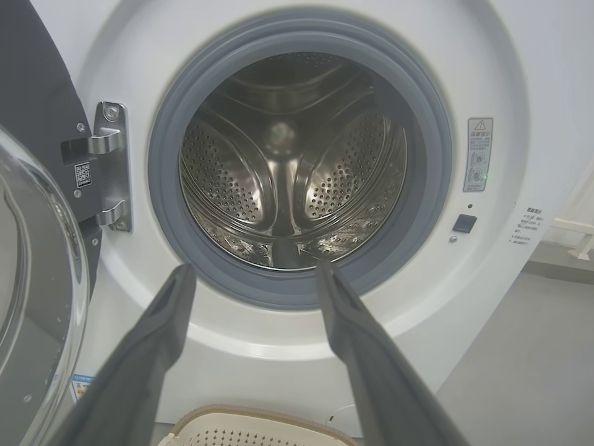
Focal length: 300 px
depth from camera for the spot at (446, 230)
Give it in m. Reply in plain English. The spot at (446, 230) sits 0.380 m from the camera.
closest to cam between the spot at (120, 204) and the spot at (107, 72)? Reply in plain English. Out of the spot at (120, 204) and the spot at (107, 72), closest to the camera is the spot at (107, 72).
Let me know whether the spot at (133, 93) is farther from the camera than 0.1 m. Yep.
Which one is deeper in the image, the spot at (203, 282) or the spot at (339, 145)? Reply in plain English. Ranking the spot at (339, 145) and the spot at (203, 282) by depth, the farther comes out as the spot at (339, 145).
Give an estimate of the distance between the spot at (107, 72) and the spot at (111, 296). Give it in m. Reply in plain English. The vector from the spot at (107, 72) to the spot at (111, 296) has a length of 0.251 m.
